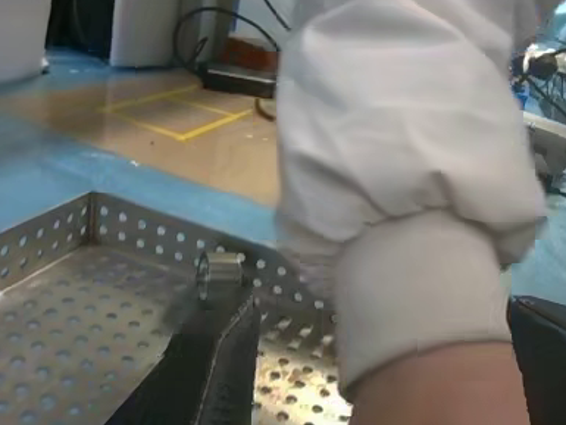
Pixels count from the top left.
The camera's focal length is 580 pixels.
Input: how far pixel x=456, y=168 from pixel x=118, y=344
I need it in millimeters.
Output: 204 mm.
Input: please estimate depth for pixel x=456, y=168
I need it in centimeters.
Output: 20.5 cm.
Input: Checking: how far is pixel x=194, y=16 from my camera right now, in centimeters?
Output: 101.5 cm.
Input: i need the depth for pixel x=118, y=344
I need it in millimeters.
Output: 312 mm.
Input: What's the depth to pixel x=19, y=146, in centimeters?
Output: 55.9 cm.
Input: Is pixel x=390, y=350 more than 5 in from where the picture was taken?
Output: Yes.
